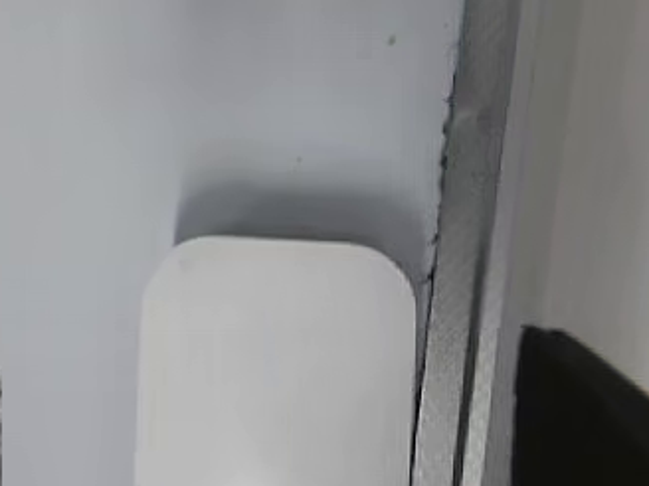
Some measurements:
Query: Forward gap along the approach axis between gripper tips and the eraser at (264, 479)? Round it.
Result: around 9 centimeters
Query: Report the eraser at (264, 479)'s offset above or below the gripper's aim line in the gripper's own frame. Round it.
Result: down 9 centimeters
